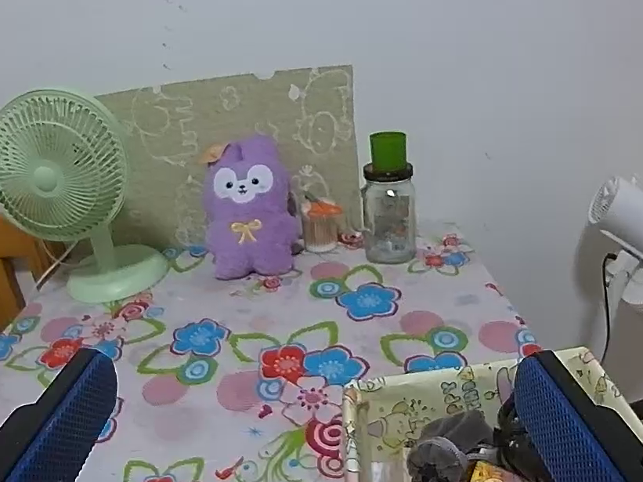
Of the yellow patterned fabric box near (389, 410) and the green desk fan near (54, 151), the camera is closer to the yellow patterned fabric box.
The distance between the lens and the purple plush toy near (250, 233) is 69.6 centimeters.
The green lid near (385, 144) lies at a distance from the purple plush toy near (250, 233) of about 23.1 centimeters.
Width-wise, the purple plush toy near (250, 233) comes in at 12.5 centimeters.
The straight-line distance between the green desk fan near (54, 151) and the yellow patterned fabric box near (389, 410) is 49.6 centimeters.
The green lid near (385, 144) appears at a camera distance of 66.2 centimeters.
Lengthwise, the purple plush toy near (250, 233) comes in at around 21.4 centimeters.
